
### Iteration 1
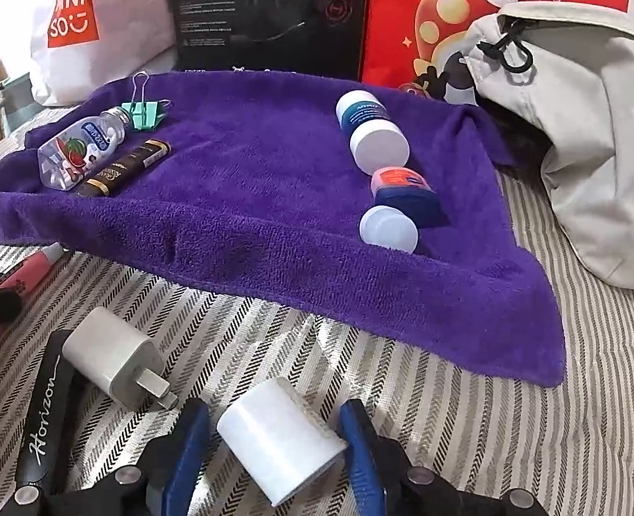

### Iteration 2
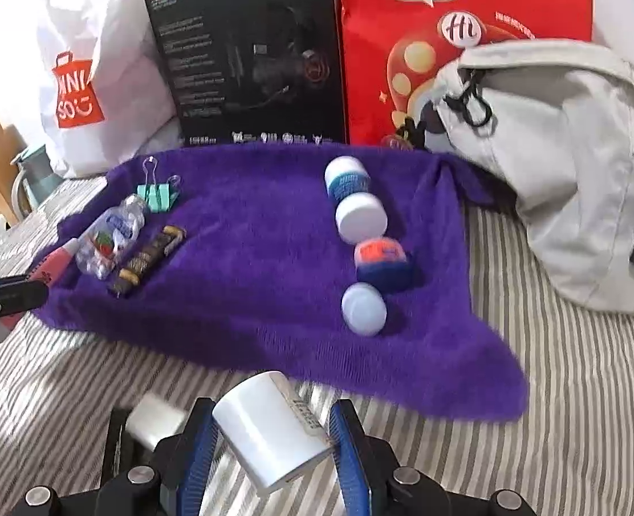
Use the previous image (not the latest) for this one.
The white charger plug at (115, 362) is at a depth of 3.9 inches.
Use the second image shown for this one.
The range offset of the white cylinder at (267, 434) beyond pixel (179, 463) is 0.8 inches.
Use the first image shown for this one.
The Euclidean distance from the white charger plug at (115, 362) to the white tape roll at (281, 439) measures 2.4 inches.
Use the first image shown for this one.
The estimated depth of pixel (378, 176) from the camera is 7.6 inches.
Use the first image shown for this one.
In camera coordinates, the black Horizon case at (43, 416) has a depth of 3.6 inches.
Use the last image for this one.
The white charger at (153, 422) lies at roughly 5.7 inches from the camera.
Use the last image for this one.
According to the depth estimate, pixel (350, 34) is 10.7 inches from the camera.
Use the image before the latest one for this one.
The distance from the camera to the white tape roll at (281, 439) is 3.4 inches.
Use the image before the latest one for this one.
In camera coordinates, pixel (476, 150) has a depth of 8.4 inches.
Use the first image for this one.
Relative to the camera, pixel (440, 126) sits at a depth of 10.0 inches.
